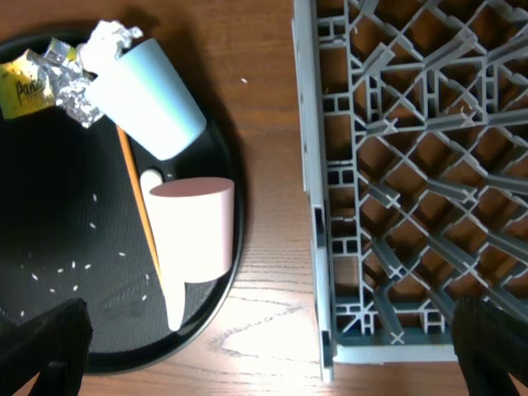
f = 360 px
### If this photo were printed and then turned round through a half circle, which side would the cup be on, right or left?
right

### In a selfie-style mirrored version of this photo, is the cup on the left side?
no

